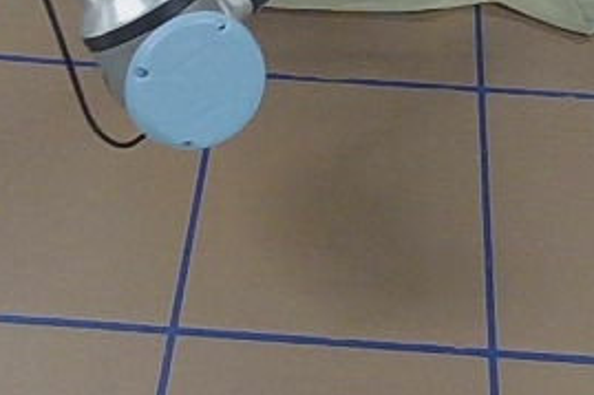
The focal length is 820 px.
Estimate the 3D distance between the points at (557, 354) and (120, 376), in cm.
53.6
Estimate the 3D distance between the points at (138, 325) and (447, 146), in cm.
48.9
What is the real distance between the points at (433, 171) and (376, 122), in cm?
11.3
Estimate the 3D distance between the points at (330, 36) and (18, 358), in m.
0.641
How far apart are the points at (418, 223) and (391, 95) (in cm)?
21.5
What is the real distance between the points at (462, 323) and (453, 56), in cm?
42.7
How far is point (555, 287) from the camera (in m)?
1.056
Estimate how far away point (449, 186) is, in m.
1.141
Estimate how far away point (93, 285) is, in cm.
105.8
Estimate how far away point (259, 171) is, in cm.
115.4
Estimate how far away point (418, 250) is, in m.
1.083
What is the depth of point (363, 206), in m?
1.119
